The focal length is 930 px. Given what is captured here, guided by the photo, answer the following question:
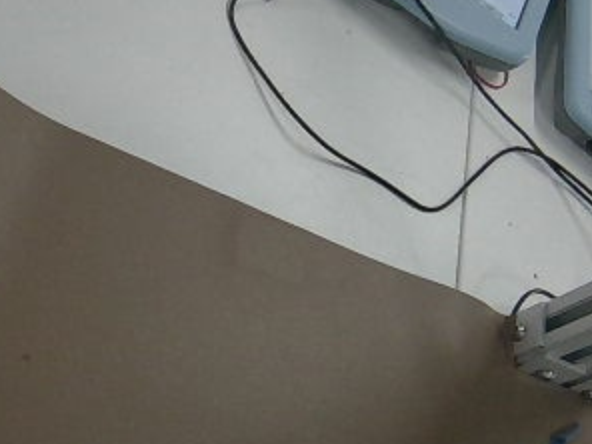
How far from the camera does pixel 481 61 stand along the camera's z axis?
2.476 ft

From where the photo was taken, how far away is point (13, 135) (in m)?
0.417

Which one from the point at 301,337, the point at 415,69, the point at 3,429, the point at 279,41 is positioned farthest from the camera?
the point at 415,69

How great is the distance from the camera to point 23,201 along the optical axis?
40.7cm

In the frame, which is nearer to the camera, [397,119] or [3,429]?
[3,429]

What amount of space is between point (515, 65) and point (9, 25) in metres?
0.395

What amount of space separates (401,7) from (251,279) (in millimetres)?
344

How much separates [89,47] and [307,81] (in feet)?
0.535

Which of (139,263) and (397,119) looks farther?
(397,119)

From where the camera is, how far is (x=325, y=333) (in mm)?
460

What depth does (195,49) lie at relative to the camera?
0.635 meters

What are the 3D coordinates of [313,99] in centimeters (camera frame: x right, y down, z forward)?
(1.1, -8.7, 66.9)

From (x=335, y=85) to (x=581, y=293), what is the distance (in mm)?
270

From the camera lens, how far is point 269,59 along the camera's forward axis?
0.664 meters

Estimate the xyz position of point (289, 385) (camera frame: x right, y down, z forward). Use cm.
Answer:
(-0.3, 7.7, 43.7)

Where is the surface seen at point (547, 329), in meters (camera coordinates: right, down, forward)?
(0.129, 0.056, 0.496)

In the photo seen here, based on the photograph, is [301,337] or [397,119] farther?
[397,119]

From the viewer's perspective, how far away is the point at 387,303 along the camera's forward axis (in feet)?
1.595

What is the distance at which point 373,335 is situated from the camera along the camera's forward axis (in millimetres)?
474

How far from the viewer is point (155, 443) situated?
0.392 meters

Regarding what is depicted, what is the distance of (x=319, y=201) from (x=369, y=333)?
175 millimetres

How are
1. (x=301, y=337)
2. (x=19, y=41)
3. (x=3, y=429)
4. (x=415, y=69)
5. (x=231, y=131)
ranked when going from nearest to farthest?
(x=3, y=429), (x=301, y=337), (x=19, y=41), (x=231, y=131), (x=415, y=69)
